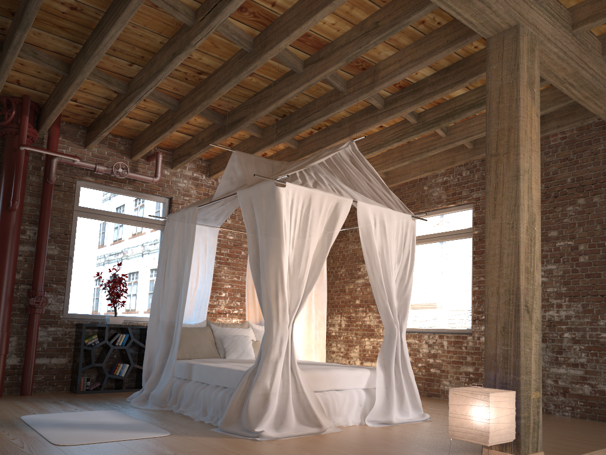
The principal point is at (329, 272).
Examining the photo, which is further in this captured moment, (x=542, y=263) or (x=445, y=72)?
(x=542, y=263)

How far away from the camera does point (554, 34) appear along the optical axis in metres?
4.13

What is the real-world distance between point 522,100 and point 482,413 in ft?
7.25

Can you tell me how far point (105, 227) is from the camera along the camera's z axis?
6.95 m

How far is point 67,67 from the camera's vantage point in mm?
5292

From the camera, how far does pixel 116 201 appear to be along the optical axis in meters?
7.07

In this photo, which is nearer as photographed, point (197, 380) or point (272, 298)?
point (272, 298)

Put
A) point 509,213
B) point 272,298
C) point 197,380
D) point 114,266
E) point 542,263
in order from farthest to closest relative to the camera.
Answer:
1. point 114,266
2. point 542,263
3. point 197,380
4. point 272,298
5. point 509,213

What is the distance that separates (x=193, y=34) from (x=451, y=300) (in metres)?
4.71

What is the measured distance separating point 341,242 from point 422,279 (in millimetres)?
1892

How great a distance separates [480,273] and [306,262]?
3.22 metres

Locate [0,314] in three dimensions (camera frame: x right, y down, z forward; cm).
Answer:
(-363, 46, 577)

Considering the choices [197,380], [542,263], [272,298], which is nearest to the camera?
[272,298]

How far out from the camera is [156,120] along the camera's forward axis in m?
6.54

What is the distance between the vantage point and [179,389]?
524 cm

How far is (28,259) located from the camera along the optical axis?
20.5 feet

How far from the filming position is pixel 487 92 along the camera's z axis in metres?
3.95

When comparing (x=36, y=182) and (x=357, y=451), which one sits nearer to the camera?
(x=357, y=451)

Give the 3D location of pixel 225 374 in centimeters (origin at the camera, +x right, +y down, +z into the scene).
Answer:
(-94, 93, 475)

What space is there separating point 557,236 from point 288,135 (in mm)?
3423

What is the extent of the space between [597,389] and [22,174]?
687cm

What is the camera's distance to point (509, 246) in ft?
12.1

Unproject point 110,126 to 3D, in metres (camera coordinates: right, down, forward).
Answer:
(-2.57, -1.71, 6.11)
